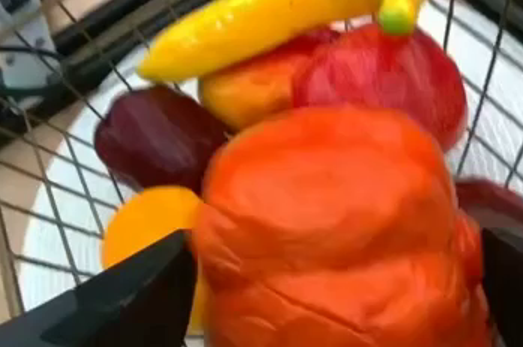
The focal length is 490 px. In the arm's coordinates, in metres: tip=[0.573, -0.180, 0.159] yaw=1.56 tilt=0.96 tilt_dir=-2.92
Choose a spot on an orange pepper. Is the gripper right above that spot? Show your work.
Orange pepper: at (331, 265)
Spot straight below the gripper: (336, 246)
Offset right in the picture ≈ 0.003 m
Offset up in the picture ≈ -0.011 m
Picture right, in the arm's axes = (cos(yaw), sin(yaw)) = (cos(1.56), sin(1.56)) = (0.011, 1.000)
Picture up, in the arm's axes = (-sin(yaw), cos(yaw)) = (-1.000, 0.011)
Move = offset right × picture right + offset up × picture up = 0.003 × (0.011, 1.000) + (-0.011) × (-1.000, 0.011) = (0.011, 0.003) m
New position = tip + move = (0.573, -0.180) + (0.011, 0.003) = (0.584, -0.177) m
Length of the move = √(0.011² + 0.003²) = 0.011 m
Lined up (within 0.02 m)? 0.011 < 0.02, so yes
